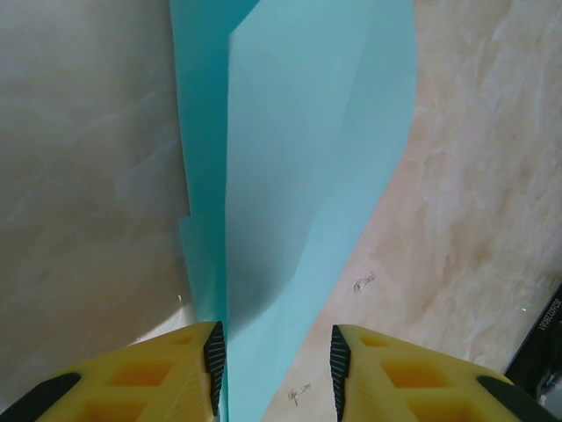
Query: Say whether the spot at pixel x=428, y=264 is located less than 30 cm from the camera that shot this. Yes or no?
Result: yes
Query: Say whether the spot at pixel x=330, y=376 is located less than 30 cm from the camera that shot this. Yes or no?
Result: yes
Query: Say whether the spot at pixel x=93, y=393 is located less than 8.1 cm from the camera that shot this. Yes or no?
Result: yes
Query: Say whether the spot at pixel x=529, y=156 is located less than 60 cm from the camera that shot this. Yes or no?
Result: yes
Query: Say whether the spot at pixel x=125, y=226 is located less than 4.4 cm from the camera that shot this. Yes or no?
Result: no
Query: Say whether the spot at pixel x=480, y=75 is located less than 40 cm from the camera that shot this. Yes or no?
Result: yes
